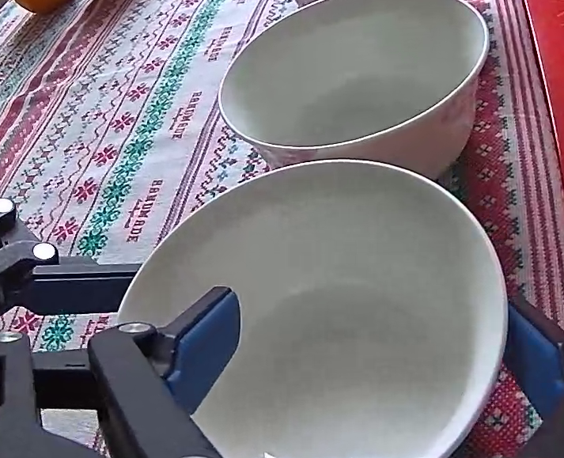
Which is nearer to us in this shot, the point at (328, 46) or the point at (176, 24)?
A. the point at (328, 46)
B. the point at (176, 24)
A
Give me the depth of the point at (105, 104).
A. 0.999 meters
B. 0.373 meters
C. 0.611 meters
B
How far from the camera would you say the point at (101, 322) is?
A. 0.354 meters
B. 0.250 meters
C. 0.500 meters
B
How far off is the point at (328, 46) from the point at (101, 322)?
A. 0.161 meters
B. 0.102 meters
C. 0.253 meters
A
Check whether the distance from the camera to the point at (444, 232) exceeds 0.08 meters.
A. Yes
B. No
A
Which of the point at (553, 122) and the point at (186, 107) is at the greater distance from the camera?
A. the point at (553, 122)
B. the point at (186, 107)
B
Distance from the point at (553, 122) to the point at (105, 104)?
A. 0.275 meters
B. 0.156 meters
A
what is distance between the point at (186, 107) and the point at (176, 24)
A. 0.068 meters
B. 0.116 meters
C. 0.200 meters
B
